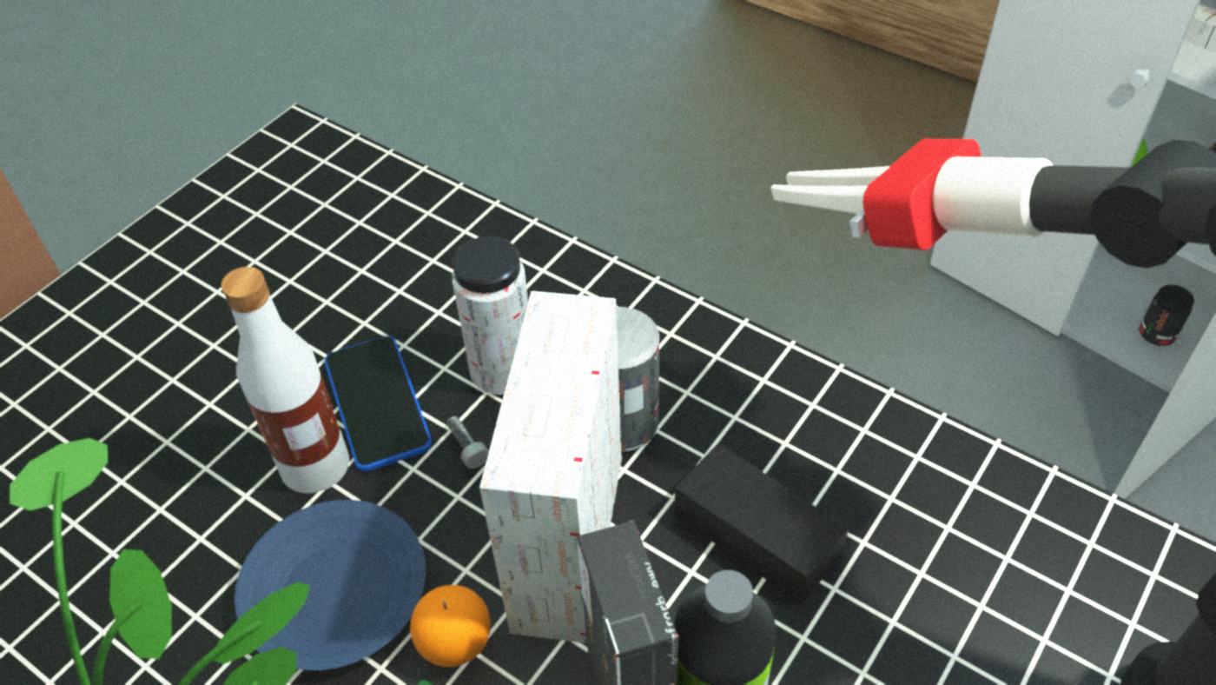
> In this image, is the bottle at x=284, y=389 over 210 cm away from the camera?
no
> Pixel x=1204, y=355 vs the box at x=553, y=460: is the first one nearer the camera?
no
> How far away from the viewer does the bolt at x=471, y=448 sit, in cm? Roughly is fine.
approximately 97 cm
